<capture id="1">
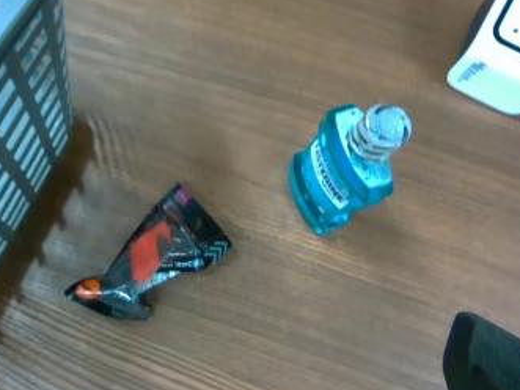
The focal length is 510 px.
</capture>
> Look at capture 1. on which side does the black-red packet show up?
Left
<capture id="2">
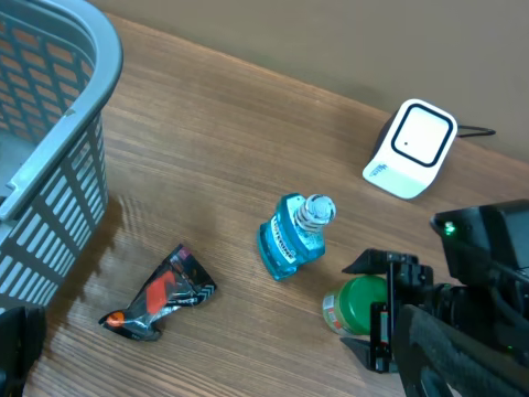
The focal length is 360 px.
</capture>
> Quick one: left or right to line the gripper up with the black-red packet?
Left
